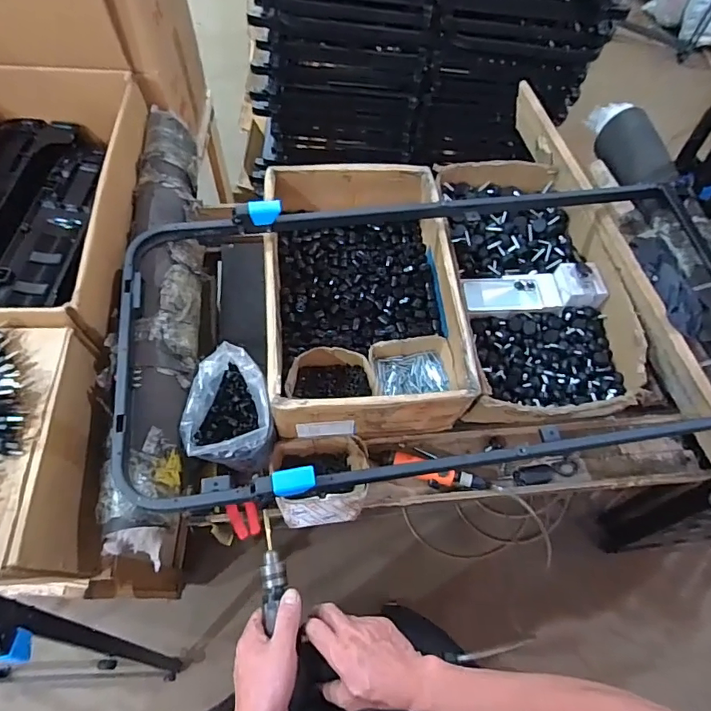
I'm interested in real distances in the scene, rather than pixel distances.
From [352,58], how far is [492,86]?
0.670 meters

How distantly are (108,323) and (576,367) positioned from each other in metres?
0.875

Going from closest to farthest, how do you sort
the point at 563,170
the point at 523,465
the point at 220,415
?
the point at 220,415 < the point at 523,465 < the point at 563,170

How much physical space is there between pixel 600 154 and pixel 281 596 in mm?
1216

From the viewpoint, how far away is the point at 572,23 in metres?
1.513

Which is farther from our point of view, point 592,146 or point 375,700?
point 592,146

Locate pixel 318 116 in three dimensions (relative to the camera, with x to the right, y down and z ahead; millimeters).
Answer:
(-142, -914, 1829)

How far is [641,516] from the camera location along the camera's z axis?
1.416 metres

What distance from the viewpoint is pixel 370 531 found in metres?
1.497

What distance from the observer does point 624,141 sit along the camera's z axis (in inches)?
46.04

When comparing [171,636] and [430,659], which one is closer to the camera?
[430,659]

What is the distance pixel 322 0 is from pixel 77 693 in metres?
2.035

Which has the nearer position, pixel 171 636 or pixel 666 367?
pixel 666 367

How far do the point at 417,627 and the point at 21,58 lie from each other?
1439 mm

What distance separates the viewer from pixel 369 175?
39.91 inches

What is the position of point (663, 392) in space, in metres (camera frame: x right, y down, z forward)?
(0.633, 0.077, 0.982)

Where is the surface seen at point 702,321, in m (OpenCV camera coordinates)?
(0.655, -0.064, 0.901)

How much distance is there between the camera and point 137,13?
2.922ft

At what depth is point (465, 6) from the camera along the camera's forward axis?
1379mm

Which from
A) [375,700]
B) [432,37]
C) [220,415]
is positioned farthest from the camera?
[432,37]

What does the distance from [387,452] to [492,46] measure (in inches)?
53.78

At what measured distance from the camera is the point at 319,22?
1.428m

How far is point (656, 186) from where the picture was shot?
0.968 meters
